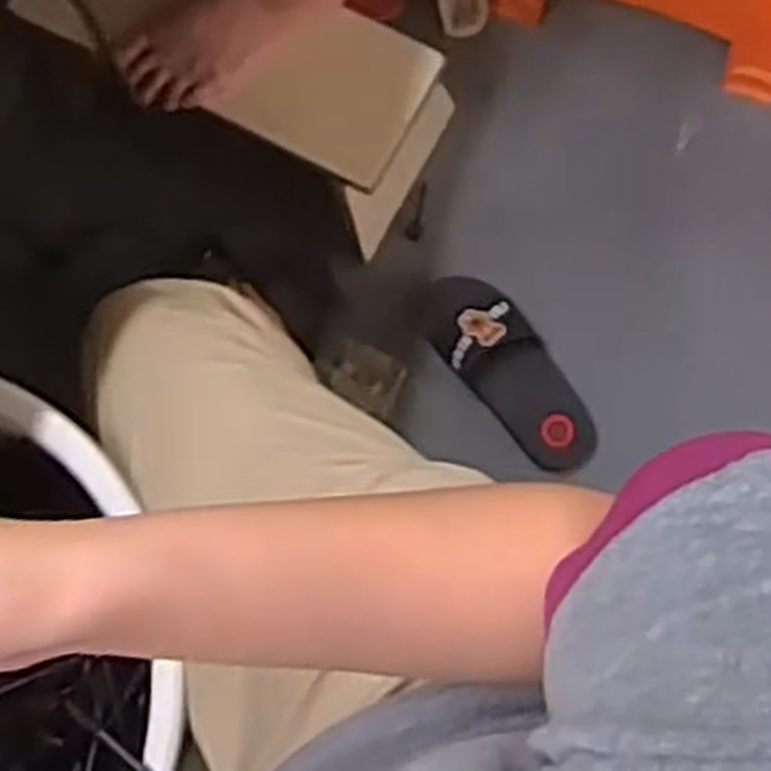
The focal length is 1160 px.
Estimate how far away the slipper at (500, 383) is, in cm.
117.0
